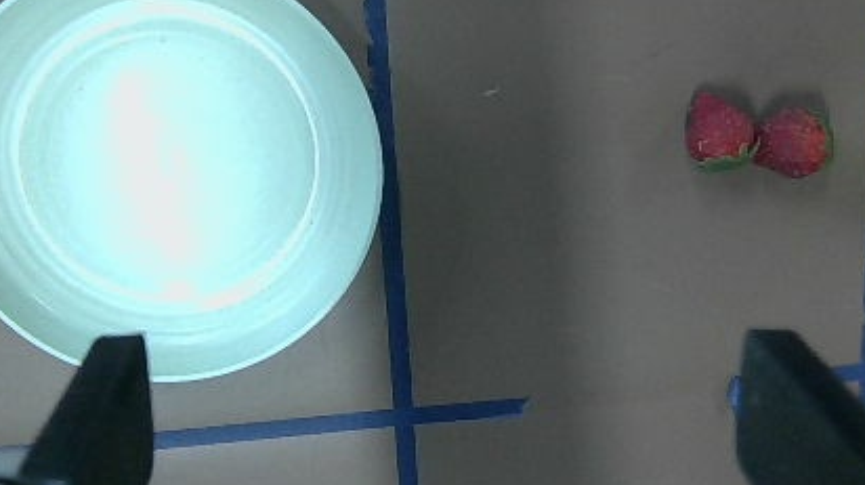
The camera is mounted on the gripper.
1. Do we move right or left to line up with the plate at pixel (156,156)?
left
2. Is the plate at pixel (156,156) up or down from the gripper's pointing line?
down
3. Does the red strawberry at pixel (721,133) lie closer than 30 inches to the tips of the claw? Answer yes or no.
Yes
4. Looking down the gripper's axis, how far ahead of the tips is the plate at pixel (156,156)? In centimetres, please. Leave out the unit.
28.5
